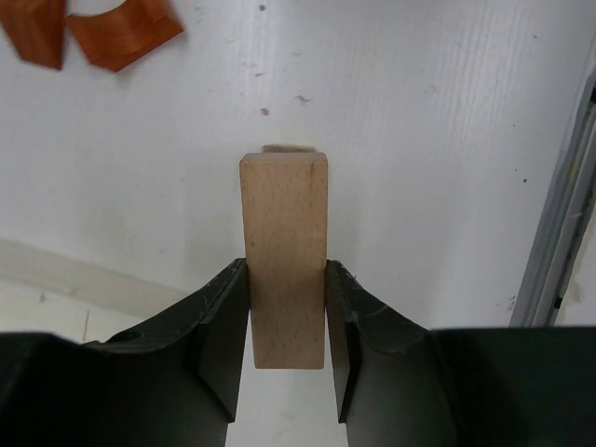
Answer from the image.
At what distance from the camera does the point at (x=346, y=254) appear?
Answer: 276 millimeters
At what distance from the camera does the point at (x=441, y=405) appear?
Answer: 36 millimeters
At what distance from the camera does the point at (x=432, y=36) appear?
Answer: 238 millimeters
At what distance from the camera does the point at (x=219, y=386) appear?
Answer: 95 millimeters
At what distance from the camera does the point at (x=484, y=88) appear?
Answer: 244 millimeters
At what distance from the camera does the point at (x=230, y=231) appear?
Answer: 276 millimeters
